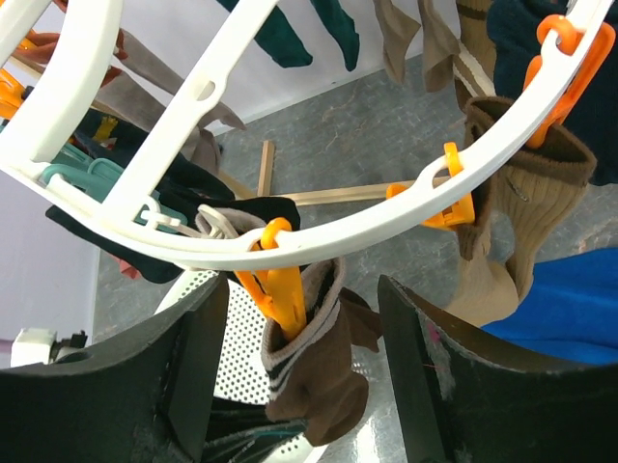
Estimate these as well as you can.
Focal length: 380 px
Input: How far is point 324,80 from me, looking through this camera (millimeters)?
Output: 749 millimeters.
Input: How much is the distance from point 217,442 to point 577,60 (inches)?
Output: 10.9 inches.
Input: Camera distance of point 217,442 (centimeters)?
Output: 25.1 centimeters.
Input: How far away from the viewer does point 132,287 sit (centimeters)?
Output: 81.9 centimeters.
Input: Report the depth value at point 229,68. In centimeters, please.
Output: 16.1 centimeters.
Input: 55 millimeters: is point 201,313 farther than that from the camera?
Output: Yes.
